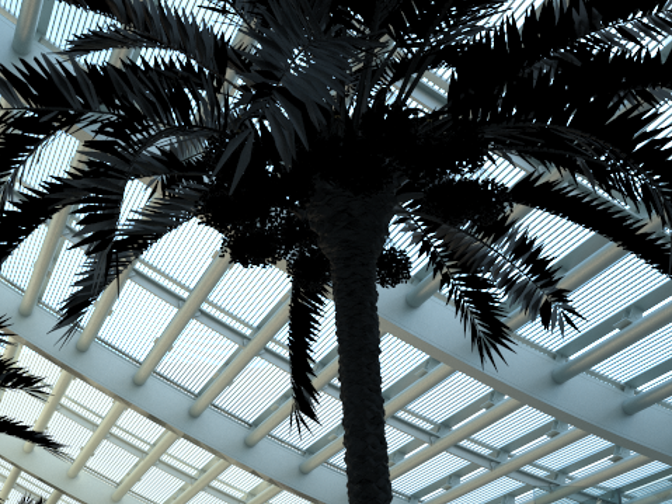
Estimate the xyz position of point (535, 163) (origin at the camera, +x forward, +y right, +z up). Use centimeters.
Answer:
(1098, 176, 76)

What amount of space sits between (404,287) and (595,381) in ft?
8.24

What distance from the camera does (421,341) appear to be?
43.7ft

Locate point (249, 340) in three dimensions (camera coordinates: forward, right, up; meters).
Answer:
(16.01, -1.14, -1.16)

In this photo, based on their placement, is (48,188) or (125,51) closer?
(48,188)

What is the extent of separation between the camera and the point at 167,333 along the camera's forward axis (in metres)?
16.5

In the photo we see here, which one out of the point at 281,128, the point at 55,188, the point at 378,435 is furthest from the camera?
the point at 55,188

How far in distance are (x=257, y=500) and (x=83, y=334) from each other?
15.6ft

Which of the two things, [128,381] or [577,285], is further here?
[128,381]

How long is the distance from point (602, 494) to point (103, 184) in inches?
116

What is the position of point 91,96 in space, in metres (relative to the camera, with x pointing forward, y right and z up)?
(6.69, -1.29, 0.80)

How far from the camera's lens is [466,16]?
21.9ft

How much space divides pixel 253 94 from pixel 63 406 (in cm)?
1699

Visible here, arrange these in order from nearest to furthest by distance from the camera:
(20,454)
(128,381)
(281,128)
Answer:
(281,128)
(128,381)
(20,454)

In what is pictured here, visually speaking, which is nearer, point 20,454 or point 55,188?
point 55,188

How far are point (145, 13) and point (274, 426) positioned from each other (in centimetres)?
1155

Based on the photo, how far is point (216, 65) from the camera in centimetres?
682

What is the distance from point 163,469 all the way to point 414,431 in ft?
21.2

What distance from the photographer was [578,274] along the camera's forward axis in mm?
11808

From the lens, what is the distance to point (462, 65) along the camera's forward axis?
285 inches

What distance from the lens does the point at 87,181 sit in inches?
207

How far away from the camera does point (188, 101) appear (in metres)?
6.20

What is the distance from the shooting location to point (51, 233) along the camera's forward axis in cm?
1563
